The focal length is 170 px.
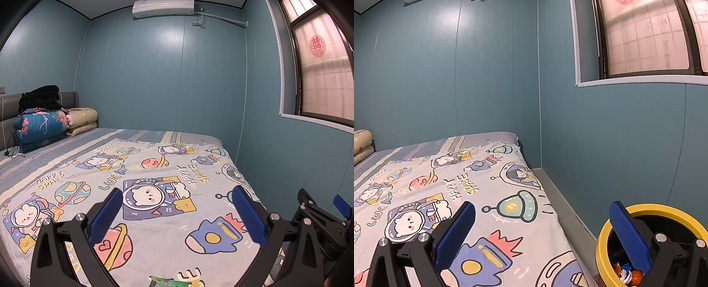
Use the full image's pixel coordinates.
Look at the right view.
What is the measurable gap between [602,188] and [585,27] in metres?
0.99

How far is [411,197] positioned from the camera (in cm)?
51.5

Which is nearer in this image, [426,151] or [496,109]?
[426,151]

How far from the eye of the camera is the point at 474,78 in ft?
5.01

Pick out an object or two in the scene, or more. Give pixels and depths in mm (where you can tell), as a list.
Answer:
- yellow-rimmed trash bin [677,213]: 250 mm
- window sill [664,81]

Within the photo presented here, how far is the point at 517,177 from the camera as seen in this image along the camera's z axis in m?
0.67

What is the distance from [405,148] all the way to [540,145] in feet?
4.87

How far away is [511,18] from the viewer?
4.681 feet

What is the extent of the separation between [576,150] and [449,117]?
1.30 m

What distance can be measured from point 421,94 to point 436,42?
598 mm

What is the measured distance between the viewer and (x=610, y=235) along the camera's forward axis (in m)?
0.26

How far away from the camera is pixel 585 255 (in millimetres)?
717

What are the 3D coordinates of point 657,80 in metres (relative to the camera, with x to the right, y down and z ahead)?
(0.394, -0.213, 0.384)

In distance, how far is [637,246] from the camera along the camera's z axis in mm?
57

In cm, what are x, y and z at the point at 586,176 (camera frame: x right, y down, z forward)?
(32.2, 19.3, 92.0)

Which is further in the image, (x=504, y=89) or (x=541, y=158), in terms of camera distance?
(x=541, y=158)

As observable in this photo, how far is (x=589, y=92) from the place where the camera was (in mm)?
806

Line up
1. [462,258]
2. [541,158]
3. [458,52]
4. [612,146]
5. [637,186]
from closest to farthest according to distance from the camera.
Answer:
[462,258] < [637,186] < [612,146] < [458,52] < [541,158]
